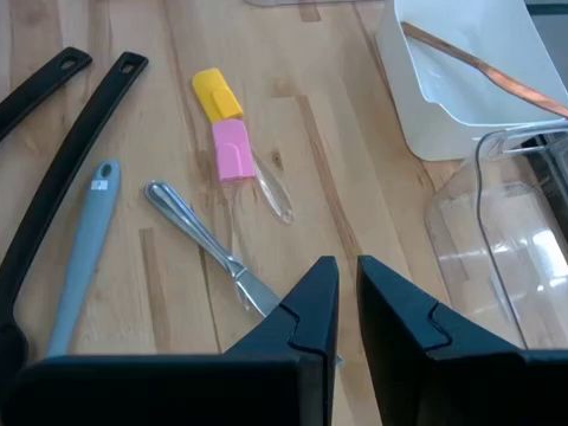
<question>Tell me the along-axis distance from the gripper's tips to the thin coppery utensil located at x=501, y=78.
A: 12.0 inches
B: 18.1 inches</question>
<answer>A</answer>
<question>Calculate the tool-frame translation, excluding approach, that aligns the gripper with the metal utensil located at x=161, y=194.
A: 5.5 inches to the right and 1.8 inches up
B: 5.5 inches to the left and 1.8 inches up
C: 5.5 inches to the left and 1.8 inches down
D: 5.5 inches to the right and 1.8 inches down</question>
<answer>C</answer>
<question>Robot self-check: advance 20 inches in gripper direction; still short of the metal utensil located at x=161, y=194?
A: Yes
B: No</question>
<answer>B</answer>
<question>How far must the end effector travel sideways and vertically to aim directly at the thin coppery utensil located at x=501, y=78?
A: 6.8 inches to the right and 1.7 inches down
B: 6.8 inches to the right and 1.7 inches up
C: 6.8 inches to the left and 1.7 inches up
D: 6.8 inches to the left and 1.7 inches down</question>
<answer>B</answer>
